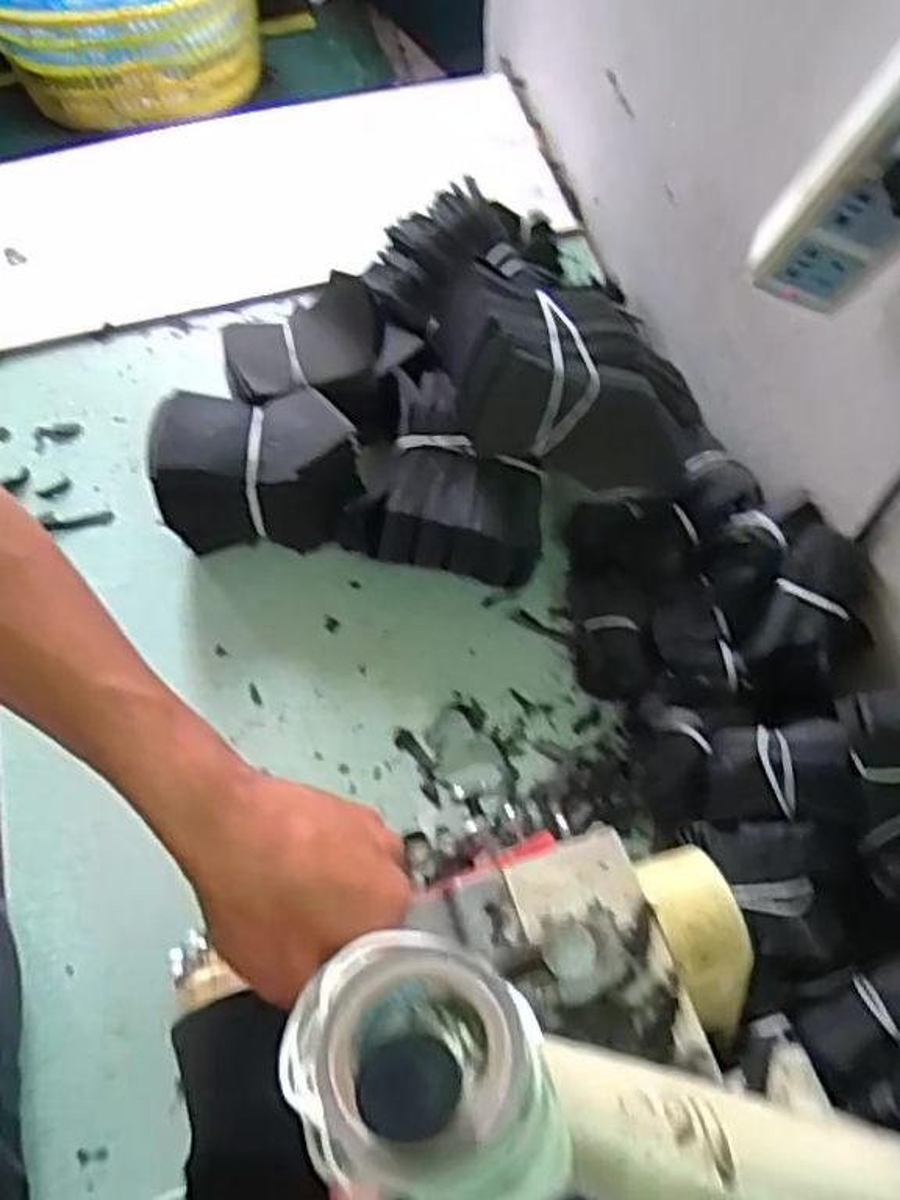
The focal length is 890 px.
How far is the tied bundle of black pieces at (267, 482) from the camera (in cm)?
63.1
